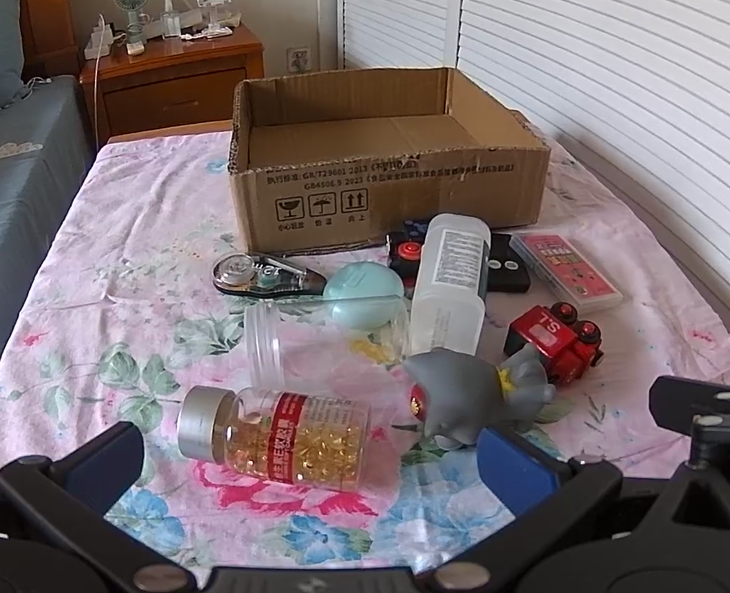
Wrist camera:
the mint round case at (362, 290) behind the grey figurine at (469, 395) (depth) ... 8.7cm
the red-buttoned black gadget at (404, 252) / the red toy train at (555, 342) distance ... 12.5cm
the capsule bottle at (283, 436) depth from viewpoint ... 23.0cm
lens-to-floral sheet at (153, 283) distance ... 37.4cm
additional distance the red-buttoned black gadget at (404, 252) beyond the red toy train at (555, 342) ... 6.3cm
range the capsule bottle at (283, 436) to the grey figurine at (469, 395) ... 9.5cm
